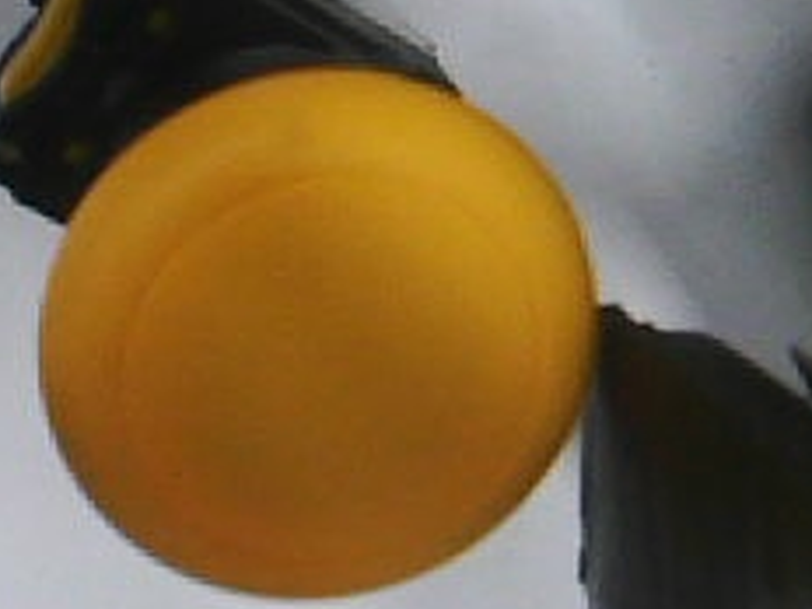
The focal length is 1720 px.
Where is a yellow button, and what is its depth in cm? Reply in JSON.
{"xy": [316, 313], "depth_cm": 11.4}
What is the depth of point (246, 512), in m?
0.117
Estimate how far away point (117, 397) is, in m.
0.114
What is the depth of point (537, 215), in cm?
11.5
